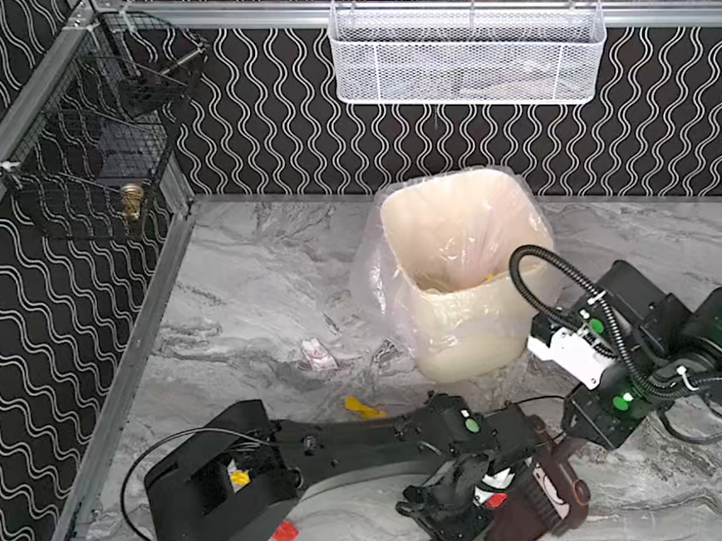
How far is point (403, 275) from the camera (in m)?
0.79
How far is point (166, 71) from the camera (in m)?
0.94
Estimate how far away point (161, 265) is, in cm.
119.3
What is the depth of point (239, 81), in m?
1.07
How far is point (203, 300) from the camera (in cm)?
107.2
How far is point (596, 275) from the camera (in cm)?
112.7
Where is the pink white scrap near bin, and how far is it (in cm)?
(319, 357), 99.7 cm
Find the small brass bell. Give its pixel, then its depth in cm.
(132, 193), 83.1 cm
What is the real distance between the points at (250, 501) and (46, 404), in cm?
59.1
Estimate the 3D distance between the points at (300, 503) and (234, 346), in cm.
59.7
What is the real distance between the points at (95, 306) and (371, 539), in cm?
56.0
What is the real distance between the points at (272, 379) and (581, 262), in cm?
57.7
